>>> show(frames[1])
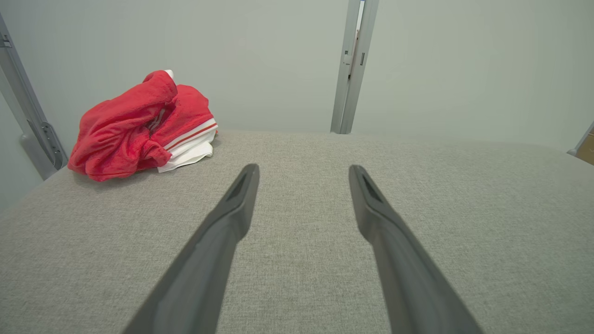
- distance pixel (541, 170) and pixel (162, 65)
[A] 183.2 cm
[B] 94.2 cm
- [B]
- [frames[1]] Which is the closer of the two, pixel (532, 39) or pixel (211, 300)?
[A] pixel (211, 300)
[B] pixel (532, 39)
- [A]
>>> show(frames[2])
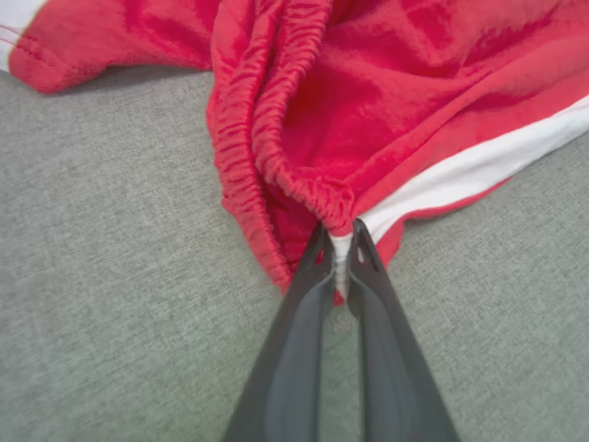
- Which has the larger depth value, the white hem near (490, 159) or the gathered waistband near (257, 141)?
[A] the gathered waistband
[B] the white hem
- [B]
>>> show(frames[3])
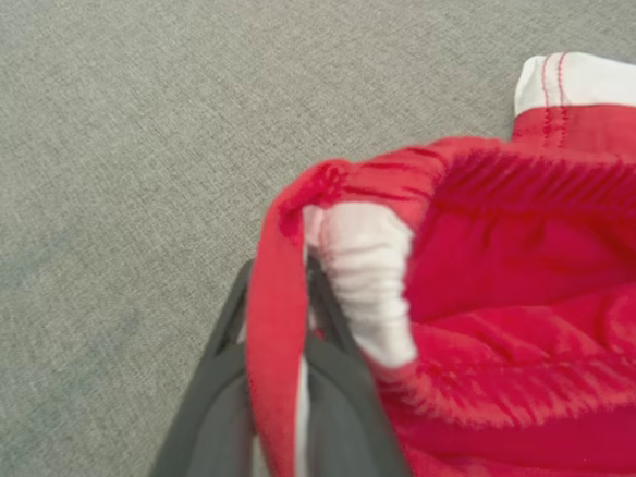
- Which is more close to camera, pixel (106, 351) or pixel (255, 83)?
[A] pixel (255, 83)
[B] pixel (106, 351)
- [B]
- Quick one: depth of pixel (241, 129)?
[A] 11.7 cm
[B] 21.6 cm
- [B]
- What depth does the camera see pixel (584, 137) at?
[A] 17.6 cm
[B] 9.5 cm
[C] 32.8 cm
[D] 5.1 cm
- [A]
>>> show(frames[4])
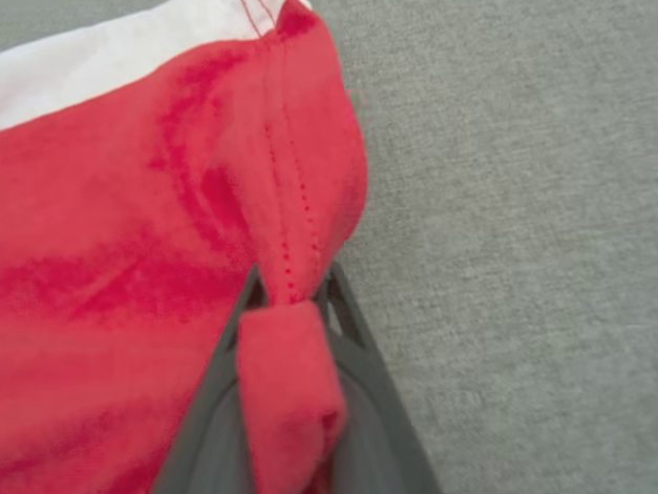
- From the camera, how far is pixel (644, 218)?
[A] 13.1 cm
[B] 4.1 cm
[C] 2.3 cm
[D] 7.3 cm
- [A]
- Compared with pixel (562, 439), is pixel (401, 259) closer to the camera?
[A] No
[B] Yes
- [A]
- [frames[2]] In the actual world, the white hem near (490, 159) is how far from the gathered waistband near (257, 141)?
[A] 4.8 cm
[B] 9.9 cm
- [B]
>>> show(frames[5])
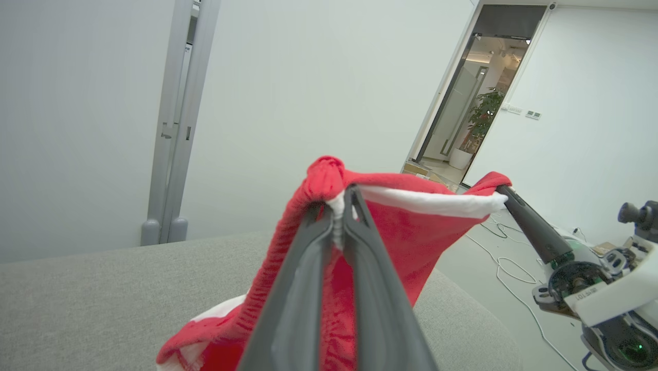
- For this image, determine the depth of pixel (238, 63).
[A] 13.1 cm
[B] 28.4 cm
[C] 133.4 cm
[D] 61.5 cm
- [D]
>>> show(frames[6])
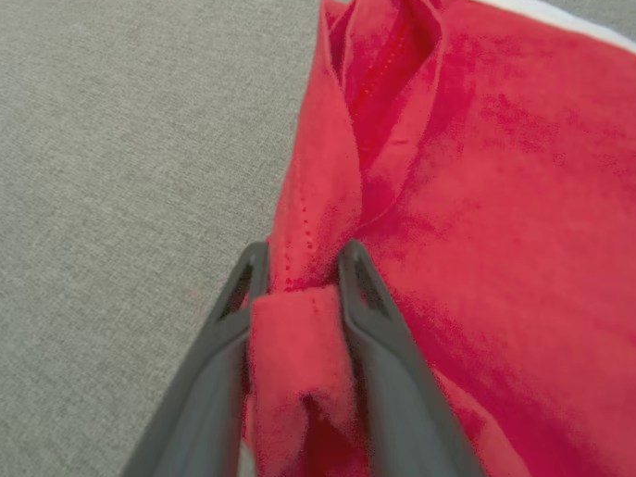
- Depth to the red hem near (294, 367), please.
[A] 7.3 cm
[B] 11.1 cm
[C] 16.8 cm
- [A]
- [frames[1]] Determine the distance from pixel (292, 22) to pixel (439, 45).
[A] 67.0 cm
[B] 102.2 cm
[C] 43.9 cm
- [C]
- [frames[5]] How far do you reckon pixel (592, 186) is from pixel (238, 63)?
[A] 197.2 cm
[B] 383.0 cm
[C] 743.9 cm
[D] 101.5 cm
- [B]
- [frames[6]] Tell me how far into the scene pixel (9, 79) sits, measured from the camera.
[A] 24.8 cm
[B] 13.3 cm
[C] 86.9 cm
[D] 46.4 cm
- [A]
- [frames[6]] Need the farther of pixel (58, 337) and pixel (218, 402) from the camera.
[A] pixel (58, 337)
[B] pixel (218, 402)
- [A]
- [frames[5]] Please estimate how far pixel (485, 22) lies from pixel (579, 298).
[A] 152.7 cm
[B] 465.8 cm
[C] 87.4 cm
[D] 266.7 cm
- [B]
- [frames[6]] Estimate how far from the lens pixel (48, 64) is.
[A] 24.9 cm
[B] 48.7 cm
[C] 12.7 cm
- [A]
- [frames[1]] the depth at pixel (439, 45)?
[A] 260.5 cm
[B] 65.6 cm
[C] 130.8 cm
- [B]
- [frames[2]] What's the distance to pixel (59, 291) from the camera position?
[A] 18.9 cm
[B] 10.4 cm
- [B]
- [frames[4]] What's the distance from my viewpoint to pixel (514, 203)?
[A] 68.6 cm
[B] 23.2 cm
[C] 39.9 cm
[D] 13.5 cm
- [D]
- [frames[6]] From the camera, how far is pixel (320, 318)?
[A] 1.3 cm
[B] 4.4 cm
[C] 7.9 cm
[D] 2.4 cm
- [C]
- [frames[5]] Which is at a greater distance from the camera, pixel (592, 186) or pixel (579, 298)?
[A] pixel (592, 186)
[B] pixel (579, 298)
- [A]
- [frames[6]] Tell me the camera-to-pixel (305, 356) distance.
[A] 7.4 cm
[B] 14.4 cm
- [A]
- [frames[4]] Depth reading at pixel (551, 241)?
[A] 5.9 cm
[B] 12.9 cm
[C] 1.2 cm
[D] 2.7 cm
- [B]
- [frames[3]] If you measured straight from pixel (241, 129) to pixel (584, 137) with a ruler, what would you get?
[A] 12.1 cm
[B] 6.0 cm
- [A]
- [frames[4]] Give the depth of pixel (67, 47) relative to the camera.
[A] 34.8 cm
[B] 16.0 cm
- [B]
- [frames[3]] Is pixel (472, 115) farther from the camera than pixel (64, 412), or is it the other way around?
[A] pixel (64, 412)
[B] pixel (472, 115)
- [B]
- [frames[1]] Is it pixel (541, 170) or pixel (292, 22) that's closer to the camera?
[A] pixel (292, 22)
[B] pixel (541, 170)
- [B]
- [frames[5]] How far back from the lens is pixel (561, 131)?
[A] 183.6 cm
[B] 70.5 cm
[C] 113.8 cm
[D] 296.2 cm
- [D]
